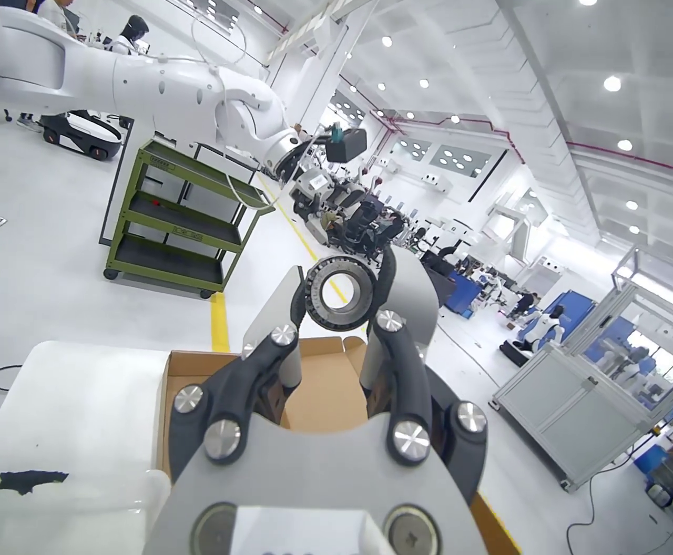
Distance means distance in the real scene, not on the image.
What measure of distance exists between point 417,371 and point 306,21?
763.3cm

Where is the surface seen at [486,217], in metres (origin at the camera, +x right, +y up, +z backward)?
(3.988, 1.311, -6.240)

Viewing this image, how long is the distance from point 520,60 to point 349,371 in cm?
519.1

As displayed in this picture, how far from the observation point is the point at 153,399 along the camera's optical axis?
459 mm

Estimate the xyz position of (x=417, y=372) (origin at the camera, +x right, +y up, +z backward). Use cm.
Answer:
(2.5, -3.0, -7.1)

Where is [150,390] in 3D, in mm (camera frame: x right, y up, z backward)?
(-342, -232, -470)

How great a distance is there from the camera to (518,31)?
3189 mm

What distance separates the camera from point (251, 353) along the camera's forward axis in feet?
0.27

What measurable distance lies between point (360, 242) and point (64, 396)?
4.20 meters

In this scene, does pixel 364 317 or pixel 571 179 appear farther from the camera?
pixel 571 179

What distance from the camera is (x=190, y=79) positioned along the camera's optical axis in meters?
0.33

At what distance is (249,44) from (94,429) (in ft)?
26.05

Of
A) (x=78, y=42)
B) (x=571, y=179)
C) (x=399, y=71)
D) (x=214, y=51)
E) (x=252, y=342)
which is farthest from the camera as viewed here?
(x=399, y=71)

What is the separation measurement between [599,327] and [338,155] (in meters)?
2.85

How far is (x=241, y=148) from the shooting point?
0.41m

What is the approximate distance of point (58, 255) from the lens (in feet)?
4.36

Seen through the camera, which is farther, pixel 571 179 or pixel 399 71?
pixel 399 71

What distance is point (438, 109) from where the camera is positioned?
617.4 cm

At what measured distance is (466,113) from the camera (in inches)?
222.91

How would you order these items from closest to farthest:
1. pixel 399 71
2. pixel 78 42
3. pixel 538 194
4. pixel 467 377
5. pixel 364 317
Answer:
pixel 364 317 → pixel 78 42 → pixel 467 377 → pixel 399 71 → pixel 538 194

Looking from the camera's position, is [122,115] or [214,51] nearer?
[122,115]

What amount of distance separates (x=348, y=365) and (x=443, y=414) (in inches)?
24.10

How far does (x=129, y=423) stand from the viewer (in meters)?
0.41
